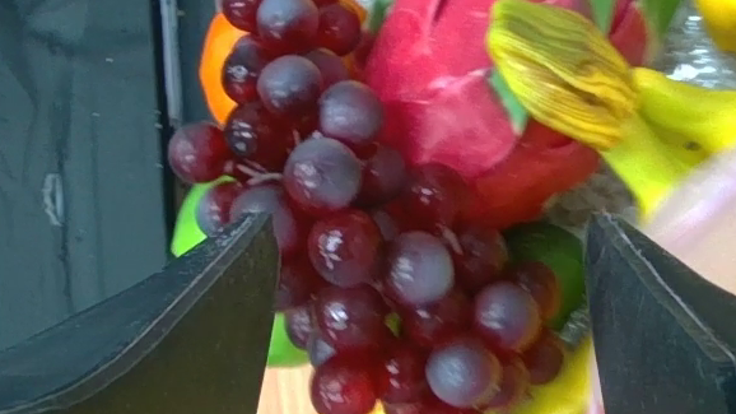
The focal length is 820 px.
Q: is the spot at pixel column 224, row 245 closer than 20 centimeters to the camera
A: yes
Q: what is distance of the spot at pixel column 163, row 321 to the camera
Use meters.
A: It's roughly 0.098 meters from the lens.
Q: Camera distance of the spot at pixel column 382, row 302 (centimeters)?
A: Roughly 23.3 centimeters.
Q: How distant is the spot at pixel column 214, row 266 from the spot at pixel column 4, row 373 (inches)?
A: 1.5 inches
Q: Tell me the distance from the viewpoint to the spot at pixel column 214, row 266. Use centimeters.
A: Estimated at 11.9 centimeters.
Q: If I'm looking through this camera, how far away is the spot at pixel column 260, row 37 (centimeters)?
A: Roughly 26.6 centimeters.
